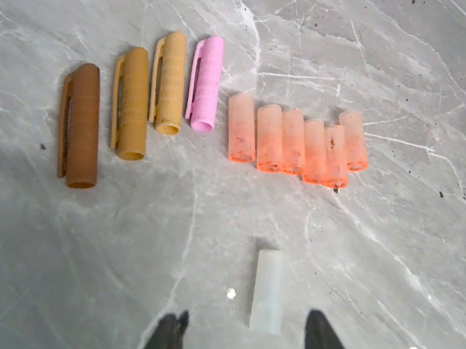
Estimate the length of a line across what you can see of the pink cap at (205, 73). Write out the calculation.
True span: about 5.6 cm
Endpoints: (198, 131), (210, 37)
Apparent span = sqrt((210 - 198)^2 + (131 - 37)^2) = 95 px
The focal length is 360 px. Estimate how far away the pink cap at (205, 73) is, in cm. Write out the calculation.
Depth = focal length * true span / apparent span = 360 * 5.6 / 95 = 21.2 cm
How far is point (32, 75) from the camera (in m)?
0.179
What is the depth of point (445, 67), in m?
0.339
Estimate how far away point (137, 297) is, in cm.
16.3
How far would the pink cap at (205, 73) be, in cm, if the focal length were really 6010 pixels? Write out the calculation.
Depth = focal length * true span / apparent span = 6010 * 5.6 / 95 = 354.3 cm
